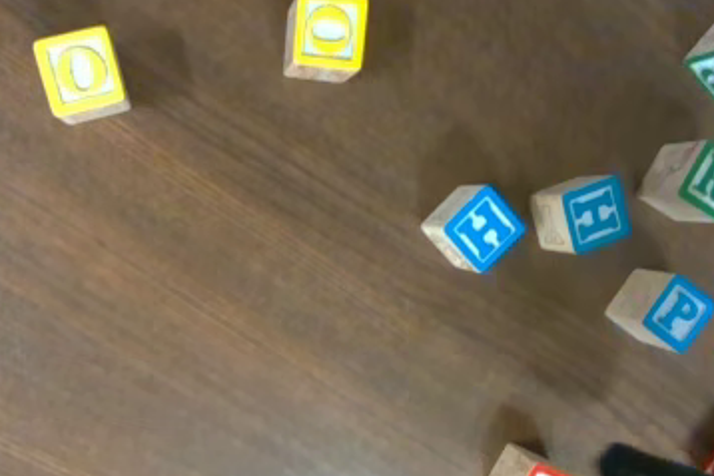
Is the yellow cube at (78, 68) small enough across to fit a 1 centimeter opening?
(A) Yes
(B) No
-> (B) No
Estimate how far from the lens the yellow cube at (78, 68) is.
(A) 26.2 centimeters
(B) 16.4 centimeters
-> (A) 26.2 centimeters
